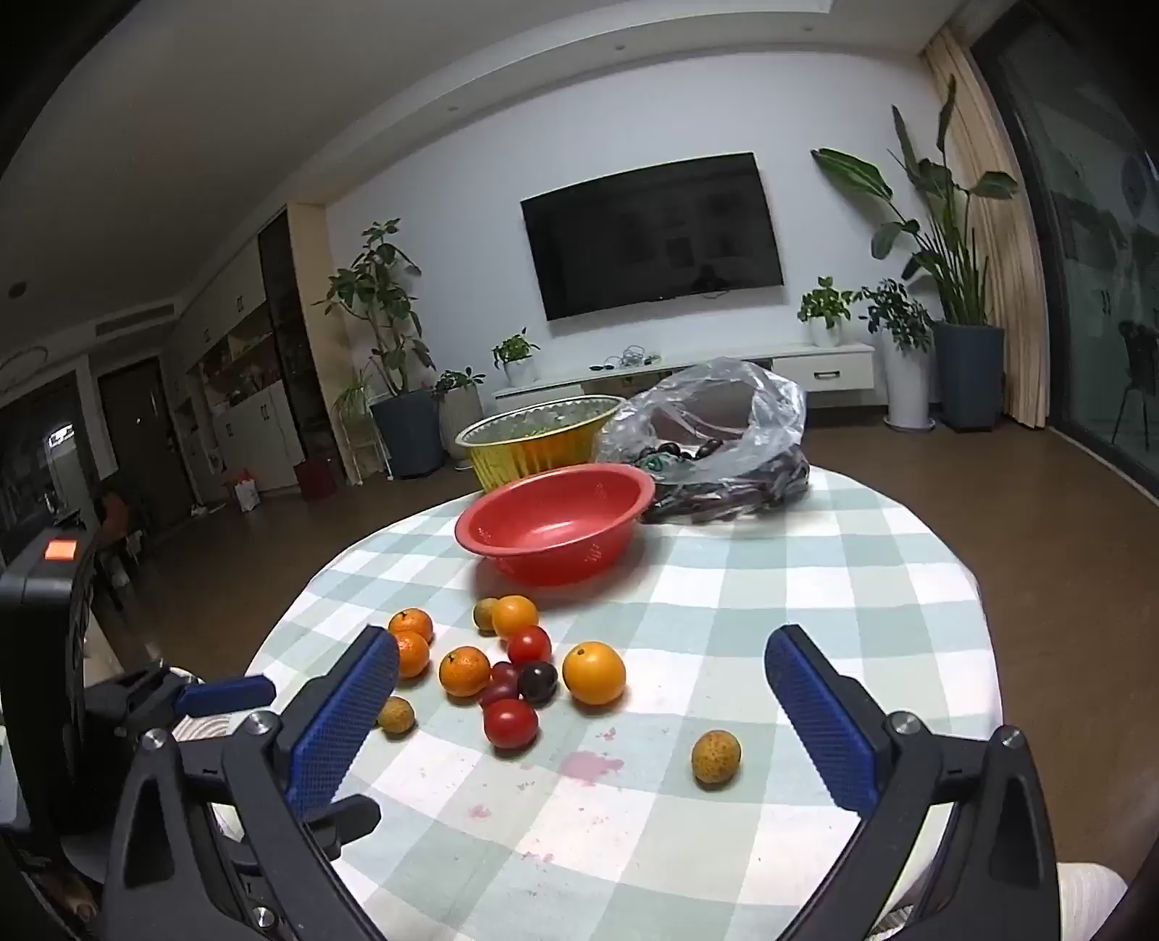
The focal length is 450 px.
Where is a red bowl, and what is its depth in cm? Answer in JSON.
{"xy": [553, 527], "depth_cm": 50.4}
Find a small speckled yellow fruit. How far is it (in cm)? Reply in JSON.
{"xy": [718, 749], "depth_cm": 18.5}
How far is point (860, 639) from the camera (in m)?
0.244
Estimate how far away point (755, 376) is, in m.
0.404
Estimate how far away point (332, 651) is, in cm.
35.5
